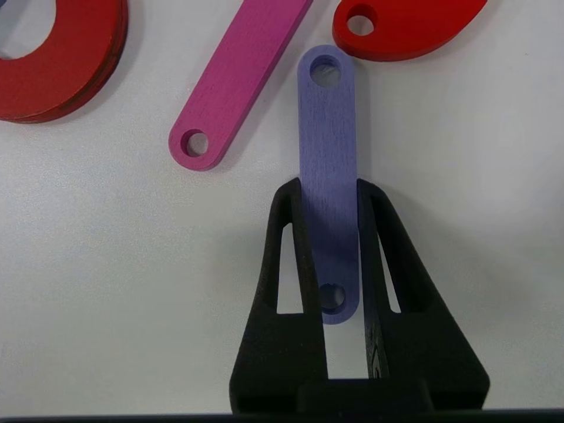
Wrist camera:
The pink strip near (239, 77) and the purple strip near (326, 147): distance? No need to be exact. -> 4 cm
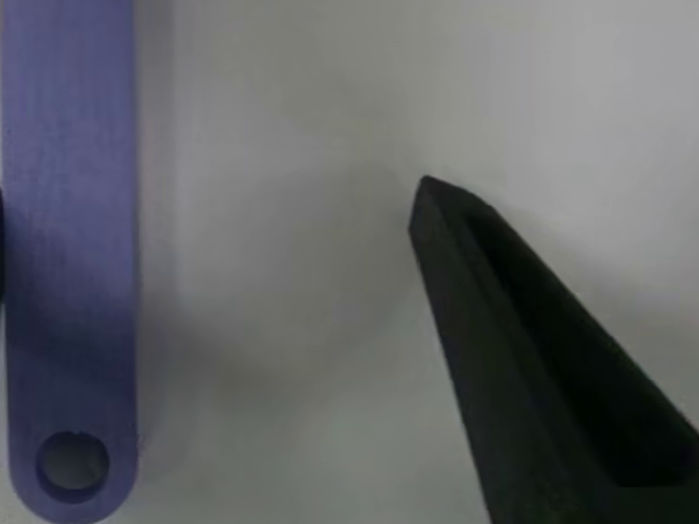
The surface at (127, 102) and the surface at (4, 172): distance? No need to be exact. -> 2 cm
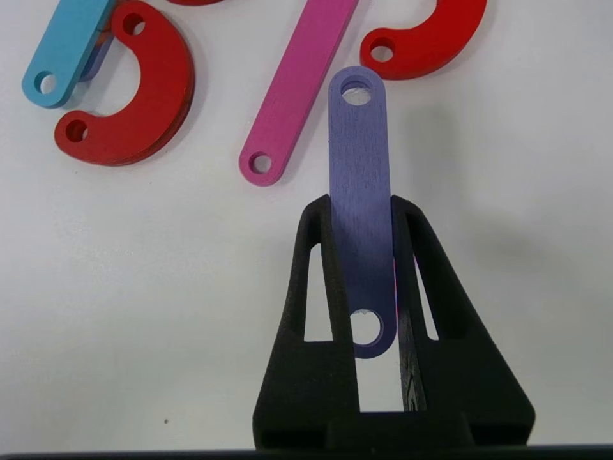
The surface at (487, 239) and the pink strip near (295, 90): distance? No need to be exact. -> 10 cm
